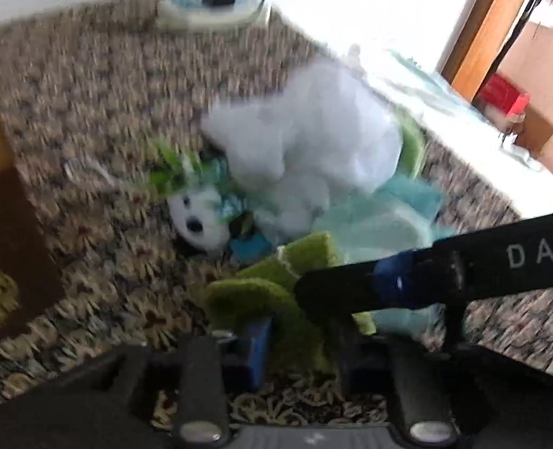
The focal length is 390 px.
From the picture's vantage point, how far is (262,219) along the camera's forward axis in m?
0.245

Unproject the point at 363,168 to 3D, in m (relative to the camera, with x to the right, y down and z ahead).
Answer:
(0.049, -0.032, 0.216)

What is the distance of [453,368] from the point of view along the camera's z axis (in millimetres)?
84

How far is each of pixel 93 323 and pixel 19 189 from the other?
0.108 metres

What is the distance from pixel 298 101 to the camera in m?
0.205

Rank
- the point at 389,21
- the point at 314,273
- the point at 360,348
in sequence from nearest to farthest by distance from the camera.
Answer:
the point at 360,348 → the point at 314,273 → the point at 389,21

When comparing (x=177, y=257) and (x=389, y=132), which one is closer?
(x=389, y=132)

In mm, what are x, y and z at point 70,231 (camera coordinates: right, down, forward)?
(-154, 5, 264)

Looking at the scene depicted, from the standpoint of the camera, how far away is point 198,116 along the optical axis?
377 mm

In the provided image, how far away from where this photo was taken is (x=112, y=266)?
254 mm

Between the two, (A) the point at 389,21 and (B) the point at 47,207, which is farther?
(A) the point at 389,21

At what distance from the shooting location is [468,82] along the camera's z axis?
1.343m

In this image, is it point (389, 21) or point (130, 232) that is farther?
point (389, 21)

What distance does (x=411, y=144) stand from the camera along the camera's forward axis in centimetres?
28.8

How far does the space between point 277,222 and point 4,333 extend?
0.187m

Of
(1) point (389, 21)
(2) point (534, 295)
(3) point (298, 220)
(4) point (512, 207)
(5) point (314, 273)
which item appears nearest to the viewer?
(5) point (314, 273)

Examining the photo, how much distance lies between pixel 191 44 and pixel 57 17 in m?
0.253

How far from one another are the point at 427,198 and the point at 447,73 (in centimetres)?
129.4

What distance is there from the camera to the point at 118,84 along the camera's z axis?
0.390m

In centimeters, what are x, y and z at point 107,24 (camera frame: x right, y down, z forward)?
(-25.8, -29.3, 48.9)

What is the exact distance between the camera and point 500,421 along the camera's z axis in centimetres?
5.5

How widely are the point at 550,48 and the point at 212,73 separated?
2.416 metres

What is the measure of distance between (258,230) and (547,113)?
2.576m
